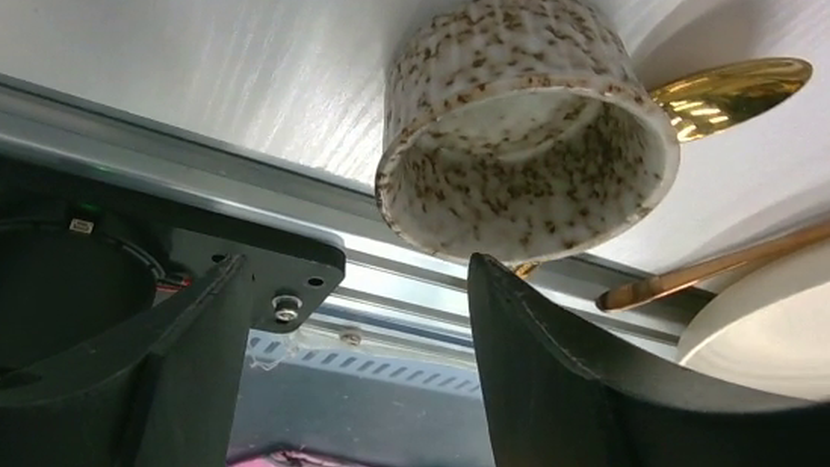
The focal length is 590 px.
If this photo were flipped top-to-bottom, on which side of centre would the spoon @ (706, 102) be: right or left?
A: left
B: right
=> B: right
Seen from the wrist camera, if the arm fetches the spoon @ (706, 102) and brings it back to the gripper's starting point, is the trip out a move to the left?
A: no
B: yes
=> A: no
From the camera's view, which side of the speckled cream-and-brown cup @ (529, 150), right or left, is farther from the gripper?
A: right
B: left
=> A: right
